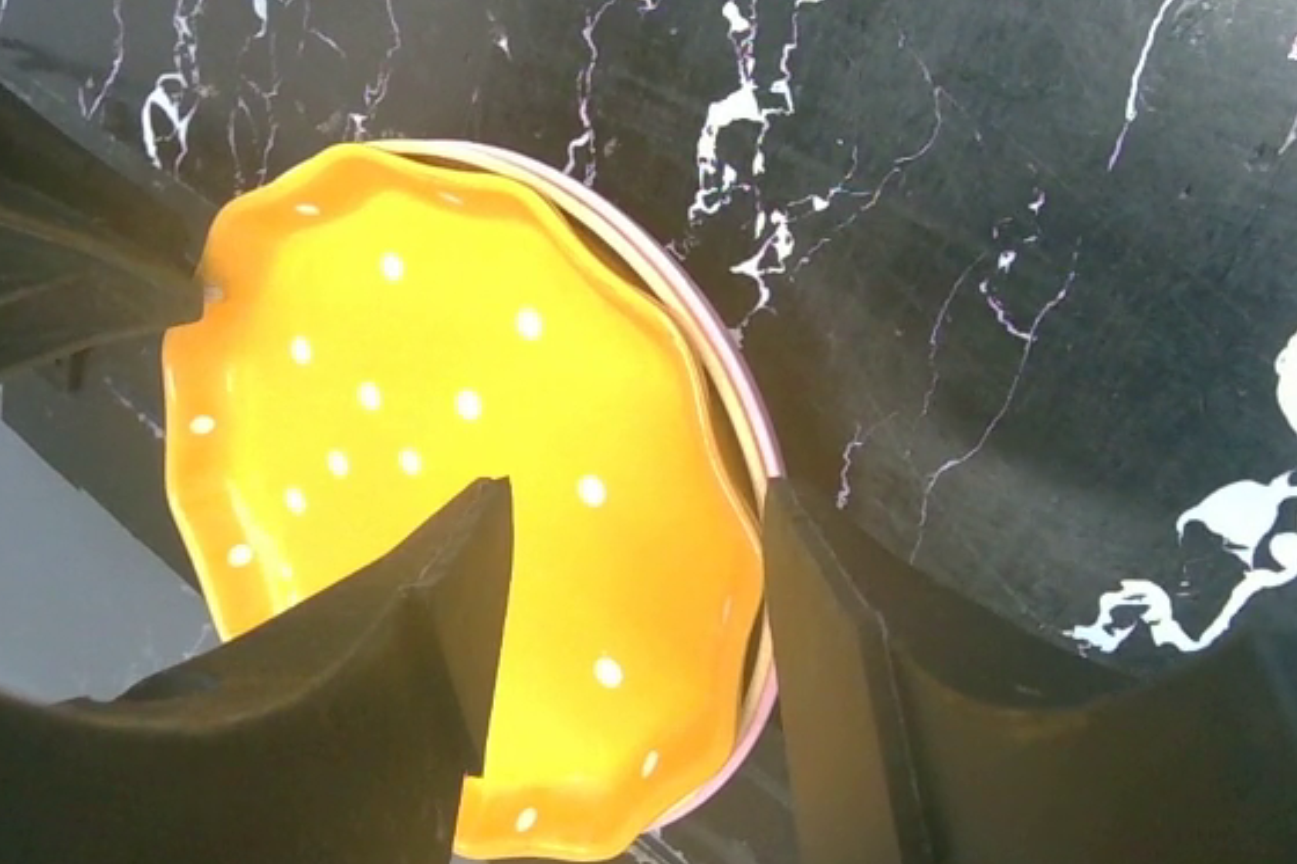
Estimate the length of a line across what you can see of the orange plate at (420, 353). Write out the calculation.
True size ≈ 19.1 cm
Edges: (207, 254), (731, 738)
Size in pixels = sqrt((731 - 207)^2 + (738 - 254)^2) = 713 px
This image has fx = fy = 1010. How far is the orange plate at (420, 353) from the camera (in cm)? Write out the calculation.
Depth = focal length * true size / size in pixels = 1010 * 19.1 / 713 = 27.1 cm
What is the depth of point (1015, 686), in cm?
7.0
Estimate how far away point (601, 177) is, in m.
0.265
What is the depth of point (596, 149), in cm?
26.5
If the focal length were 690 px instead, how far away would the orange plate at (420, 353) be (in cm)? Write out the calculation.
Depth = focal length * true size / size in pixels = 690 * 19.1 / 713 = 18.5 cm
